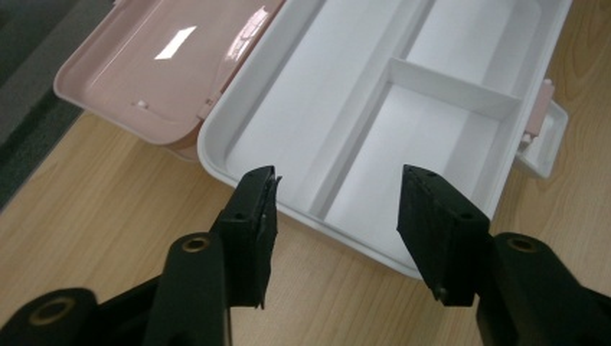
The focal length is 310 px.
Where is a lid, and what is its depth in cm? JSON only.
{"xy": [147, 74], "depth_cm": 26.1}
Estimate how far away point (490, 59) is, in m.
0.209
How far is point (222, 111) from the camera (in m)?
0.189
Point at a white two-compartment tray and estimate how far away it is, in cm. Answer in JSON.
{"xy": [381, 84], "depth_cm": 21.0}
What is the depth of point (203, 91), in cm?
23.7
